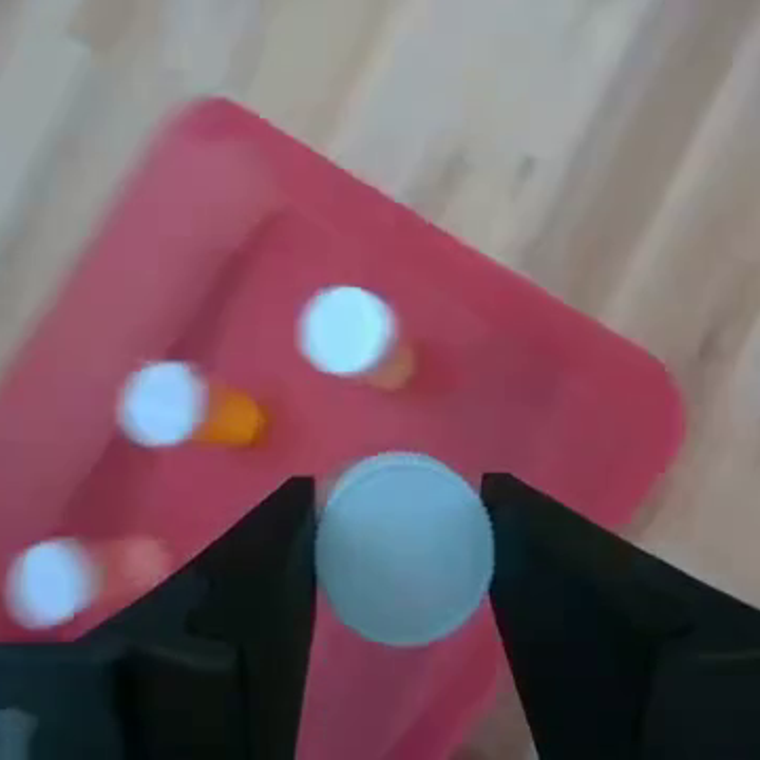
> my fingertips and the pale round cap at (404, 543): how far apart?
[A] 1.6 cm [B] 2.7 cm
A
